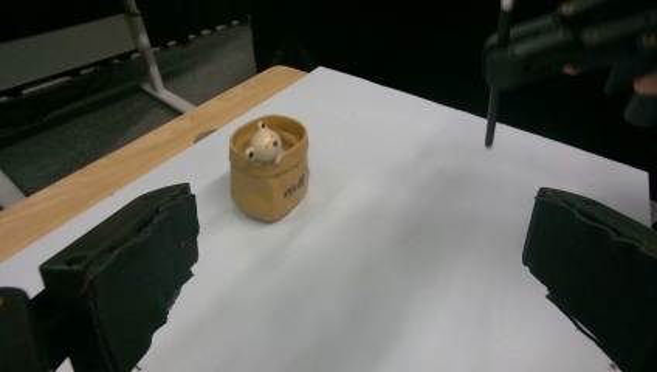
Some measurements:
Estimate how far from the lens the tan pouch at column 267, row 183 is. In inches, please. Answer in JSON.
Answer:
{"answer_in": 12.1}
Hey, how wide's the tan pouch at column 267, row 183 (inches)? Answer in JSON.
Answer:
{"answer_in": 2.9}
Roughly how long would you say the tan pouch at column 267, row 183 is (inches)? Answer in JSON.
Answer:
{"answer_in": 4.2}
